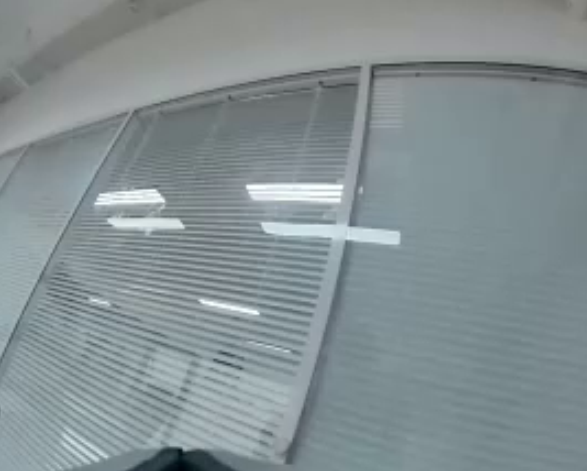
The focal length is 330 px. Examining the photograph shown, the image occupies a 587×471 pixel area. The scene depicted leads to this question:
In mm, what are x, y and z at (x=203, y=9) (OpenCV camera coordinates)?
(-449, -1388, 1839)

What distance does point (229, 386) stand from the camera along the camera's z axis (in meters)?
0.674

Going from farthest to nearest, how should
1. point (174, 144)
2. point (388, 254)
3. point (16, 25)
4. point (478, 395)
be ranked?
point (16, 25) > point (174, 144) > point (388, 254) > point (478, 395)

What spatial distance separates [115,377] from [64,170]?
114.9 cm

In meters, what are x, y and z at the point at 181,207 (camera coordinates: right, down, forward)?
(-0.343, -0.093, 1.009)

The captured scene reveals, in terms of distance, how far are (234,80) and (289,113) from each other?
0.314m

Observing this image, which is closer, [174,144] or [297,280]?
[297,280]

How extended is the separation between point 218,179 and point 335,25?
2.878ft

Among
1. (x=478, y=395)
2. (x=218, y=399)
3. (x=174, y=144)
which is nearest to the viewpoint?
(x=478, y=395)

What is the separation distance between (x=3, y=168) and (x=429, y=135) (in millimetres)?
2368

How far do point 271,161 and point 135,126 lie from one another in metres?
0.754

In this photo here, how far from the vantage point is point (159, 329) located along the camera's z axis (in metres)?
0.787

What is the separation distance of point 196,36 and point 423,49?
3.709ft

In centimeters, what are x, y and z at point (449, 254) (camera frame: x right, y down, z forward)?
(33.9, 3.3, 74.4)

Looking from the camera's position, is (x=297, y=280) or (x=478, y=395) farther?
(x=297, y=280)

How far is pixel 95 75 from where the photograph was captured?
1.807 meters

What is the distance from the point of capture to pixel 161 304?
2.719 feet

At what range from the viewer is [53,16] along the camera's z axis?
1.737 m

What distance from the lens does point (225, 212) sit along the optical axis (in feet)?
3.144

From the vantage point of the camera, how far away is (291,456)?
1.852ft

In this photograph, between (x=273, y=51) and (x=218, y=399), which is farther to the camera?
(x=273, y=51)

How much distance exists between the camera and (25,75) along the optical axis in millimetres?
2160

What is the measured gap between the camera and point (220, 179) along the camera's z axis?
3.406 ft
